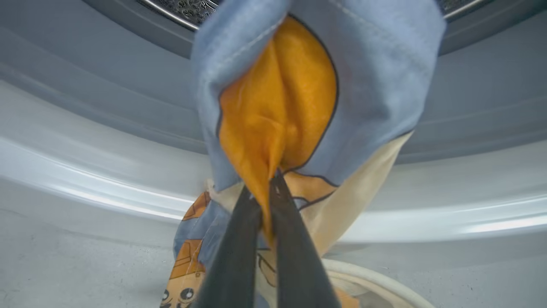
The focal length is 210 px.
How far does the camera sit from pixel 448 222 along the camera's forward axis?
0.13m

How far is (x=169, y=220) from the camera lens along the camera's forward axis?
0.17 m

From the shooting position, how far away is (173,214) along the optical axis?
0.563 feet

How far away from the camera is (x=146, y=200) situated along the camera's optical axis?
6.62 inches

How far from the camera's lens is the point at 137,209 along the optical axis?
16.6cm

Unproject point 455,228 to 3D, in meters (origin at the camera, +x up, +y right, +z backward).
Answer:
(-0.050, 0.117, -0.128)

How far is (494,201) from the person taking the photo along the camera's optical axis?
0.11 metres

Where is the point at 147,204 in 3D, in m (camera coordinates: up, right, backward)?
(-0.045, -0.101, -0.168)

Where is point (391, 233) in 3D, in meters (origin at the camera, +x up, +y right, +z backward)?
(-0.059, 0.084, -0.147)

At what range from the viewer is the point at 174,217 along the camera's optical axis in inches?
6.76

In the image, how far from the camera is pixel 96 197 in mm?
155

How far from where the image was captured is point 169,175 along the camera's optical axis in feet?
0.50
